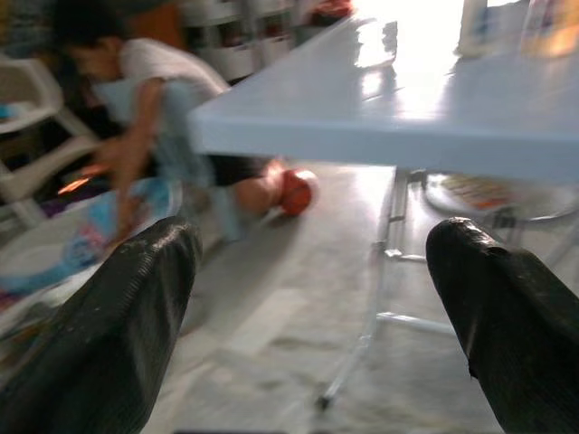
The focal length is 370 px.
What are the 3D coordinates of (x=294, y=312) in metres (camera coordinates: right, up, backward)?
(0.006, -0.272, -1.040)

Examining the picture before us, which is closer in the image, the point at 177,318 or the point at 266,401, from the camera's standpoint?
the point at 177,318

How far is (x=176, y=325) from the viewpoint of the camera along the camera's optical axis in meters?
0.09

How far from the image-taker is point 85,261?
1035 mm

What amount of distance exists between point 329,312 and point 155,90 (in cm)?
74.5

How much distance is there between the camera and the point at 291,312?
3.414ft

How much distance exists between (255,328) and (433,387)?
1.530 ft

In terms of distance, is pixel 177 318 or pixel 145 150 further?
pixel 145 150

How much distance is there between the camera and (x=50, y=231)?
3.463ft

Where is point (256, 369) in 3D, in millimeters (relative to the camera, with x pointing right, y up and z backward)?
(-89, -381, -911)

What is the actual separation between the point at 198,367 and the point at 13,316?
0.43m

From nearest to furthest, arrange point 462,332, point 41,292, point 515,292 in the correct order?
point 515,292
point 462,332
point 41,292

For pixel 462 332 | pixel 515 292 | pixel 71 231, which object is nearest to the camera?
pixel 515 292

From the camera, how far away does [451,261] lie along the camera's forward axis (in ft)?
0.30

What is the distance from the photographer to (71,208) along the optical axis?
107.5cm

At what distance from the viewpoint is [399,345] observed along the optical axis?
0.93 metres

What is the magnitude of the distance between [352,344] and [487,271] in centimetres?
93.4

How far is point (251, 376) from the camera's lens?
0.90 meters

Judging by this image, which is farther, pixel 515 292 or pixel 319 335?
pixel 319 335

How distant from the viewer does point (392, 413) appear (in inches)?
32.10

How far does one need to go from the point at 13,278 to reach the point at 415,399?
3.601 feet

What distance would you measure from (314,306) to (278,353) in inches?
6.99

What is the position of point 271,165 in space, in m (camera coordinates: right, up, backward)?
(-0.071, 0.177, -1.281)
